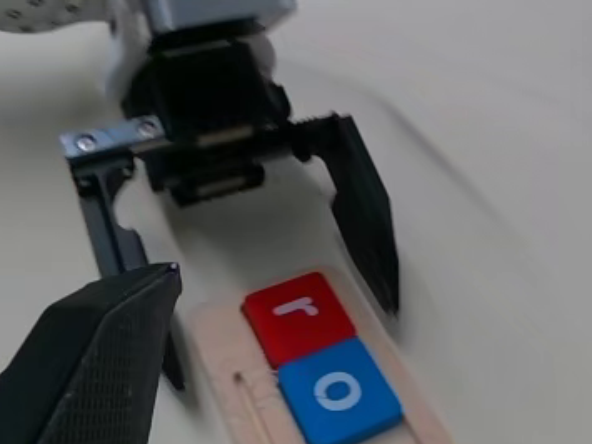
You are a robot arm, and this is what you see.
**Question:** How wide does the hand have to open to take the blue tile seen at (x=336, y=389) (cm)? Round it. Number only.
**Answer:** 3

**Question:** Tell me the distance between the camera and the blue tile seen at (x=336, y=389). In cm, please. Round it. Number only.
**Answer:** 20

